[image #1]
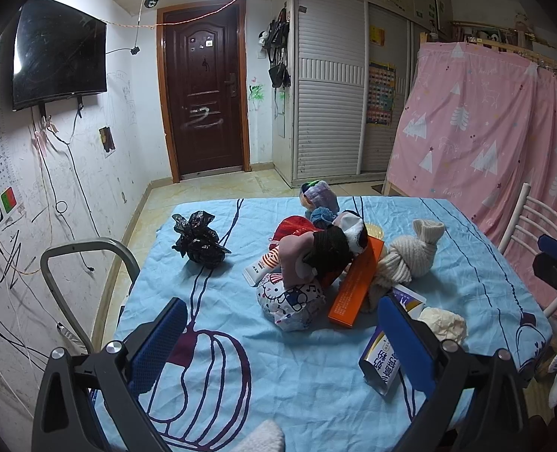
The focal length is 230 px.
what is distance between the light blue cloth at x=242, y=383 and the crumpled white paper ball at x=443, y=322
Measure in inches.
7.1
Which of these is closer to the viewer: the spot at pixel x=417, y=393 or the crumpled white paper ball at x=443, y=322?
spot at pixel x=417, y=393
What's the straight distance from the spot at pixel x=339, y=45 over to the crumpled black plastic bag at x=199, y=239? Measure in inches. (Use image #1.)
85.4
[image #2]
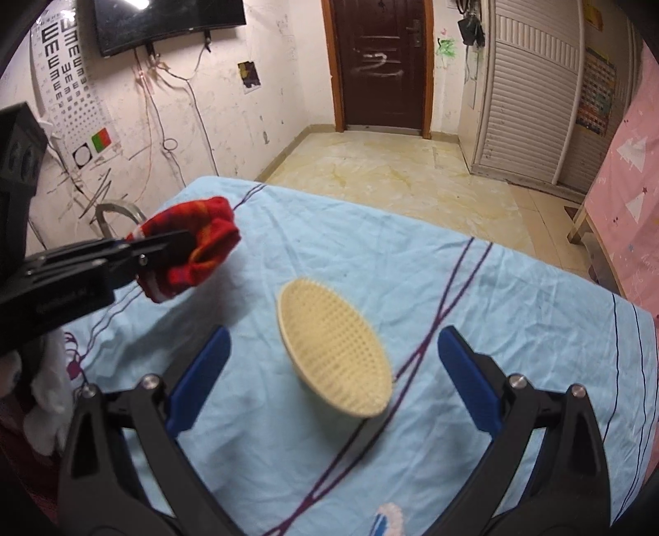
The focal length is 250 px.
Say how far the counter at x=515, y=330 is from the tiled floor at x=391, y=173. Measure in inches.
66.8
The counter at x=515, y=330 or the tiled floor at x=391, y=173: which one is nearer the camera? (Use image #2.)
counter
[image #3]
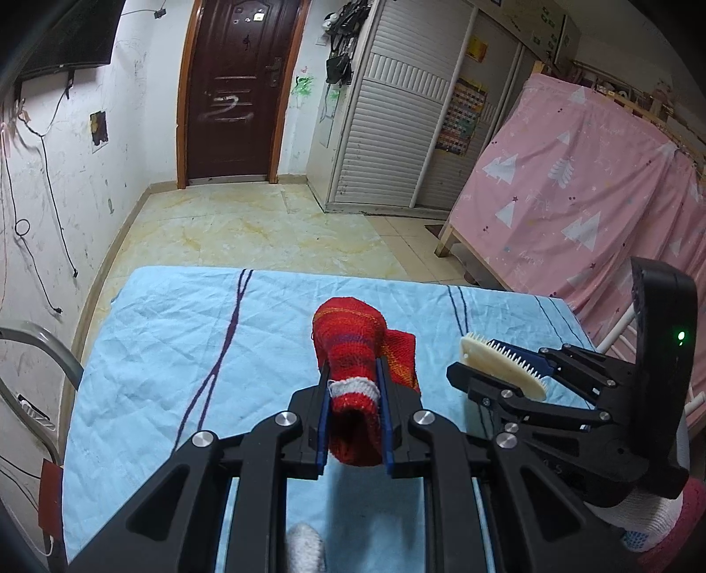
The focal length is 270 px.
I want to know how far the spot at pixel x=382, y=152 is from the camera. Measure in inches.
68.7
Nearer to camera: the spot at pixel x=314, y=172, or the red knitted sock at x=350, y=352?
red knitted sock at x=350, y=352
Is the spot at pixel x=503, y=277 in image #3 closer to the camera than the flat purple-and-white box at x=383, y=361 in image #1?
No.
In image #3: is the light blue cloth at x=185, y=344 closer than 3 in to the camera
No.
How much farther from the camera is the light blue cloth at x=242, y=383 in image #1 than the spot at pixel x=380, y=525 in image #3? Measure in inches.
1.5
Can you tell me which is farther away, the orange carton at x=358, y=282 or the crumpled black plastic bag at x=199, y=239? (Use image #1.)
crumpled black plastic bag
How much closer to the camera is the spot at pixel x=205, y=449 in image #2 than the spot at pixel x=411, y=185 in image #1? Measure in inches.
56.6
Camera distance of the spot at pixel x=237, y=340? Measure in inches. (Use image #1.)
7.4
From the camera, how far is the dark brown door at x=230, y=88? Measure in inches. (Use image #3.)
58.2
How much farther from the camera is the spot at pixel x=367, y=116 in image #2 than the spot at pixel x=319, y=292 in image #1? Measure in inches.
76.2
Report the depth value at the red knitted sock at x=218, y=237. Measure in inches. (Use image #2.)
5.5
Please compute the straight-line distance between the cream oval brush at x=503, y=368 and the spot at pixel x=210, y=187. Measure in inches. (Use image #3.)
95.9
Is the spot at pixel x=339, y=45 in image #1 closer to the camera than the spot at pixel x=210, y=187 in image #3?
Yes.
